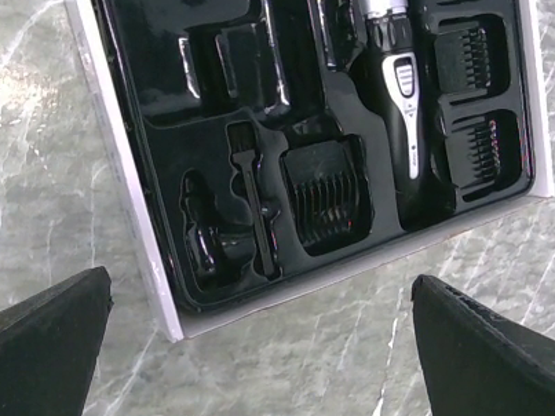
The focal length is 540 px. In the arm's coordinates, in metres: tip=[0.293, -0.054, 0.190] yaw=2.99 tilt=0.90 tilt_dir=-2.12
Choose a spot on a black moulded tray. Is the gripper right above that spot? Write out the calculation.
Black moulded tray: pixel (152, 51)
Spot straight below the gripper: (158, 238)
Error right in the image ≈ 0.006 m
Error up in the image ≈ 0.097 m
Image right, in the arm's axes = (cos(yaw), sin(yaw)) = (cos(2.99), sin(2.99)) = (-0.989, 0.151)
Image up, in the arm's axes = (-sin(yaw), cos(yaw)) = (-0.151, -0.989)
Move = error right × image right + error up × image up = 0.006 × (-0.989, 0.151) + 0.097 × (-0.151, -0.989) = (-0.021, -0.095) m
Target = tip + move = (0.293, -0.054) + (-0.021, -0.095) = (0.272, -0.149) m
Distance to move = √((-0.021)² + (-0.095)²) = 0.097 m
Lined up (within 0.02 m)? 0.097 ≥ 0.02, so no
